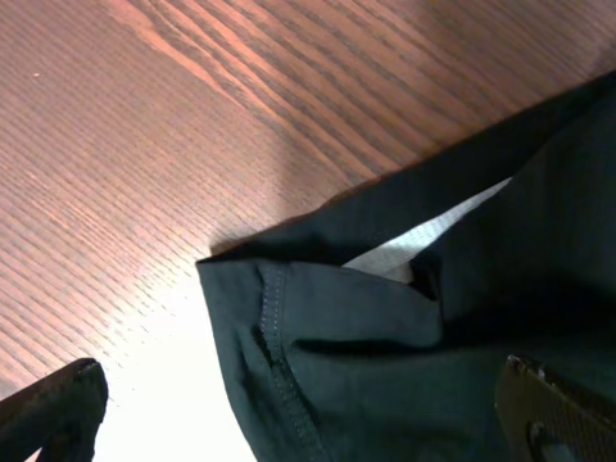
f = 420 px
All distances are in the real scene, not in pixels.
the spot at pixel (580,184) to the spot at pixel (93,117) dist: 24.5 cm
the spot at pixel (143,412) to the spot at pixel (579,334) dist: 22.9 cm
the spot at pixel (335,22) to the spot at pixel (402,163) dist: 7.7 cm
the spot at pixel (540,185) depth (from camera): 20.6 cm
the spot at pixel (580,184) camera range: 20.4 cm
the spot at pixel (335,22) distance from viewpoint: 20.4 cm
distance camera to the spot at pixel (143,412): 21.8 cm
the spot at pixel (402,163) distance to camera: 20.8 cm
